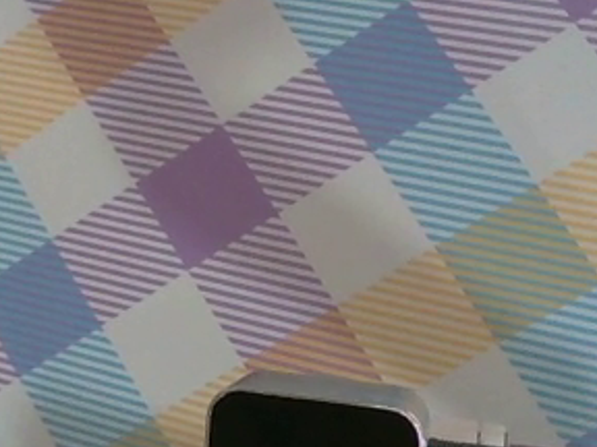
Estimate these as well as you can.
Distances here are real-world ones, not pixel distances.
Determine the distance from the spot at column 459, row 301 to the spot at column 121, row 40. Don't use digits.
Fourteen inches.

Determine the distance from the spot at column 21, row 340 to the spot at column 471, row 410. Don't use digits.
Fifteen inches.

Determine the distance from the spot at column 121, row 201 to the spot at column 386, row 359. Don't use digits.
Ten inches.

